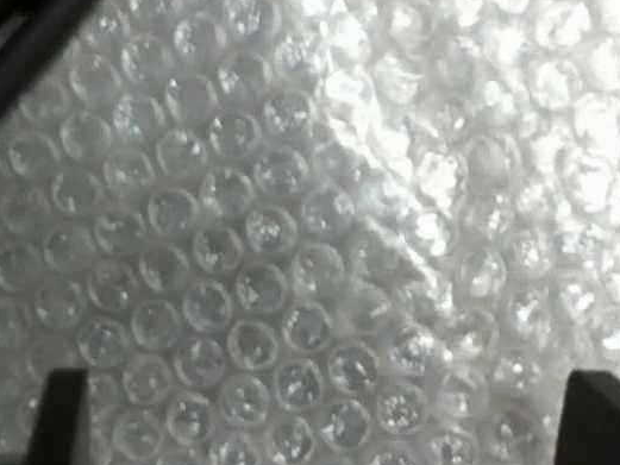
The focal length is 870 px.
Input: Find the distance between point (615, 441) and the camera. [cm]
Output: 14.9 cm
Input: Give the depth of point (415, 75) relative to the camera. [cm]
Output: 19.4 cm
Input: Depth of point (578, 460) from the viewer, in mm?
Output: 162 mm
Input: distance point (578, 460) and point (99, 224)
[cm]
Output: 10.4 cm
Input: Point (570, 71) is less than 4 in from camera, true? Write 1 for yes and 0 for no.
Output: 0
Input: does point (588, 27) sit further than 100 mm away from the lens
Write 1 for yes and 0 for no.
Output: 1
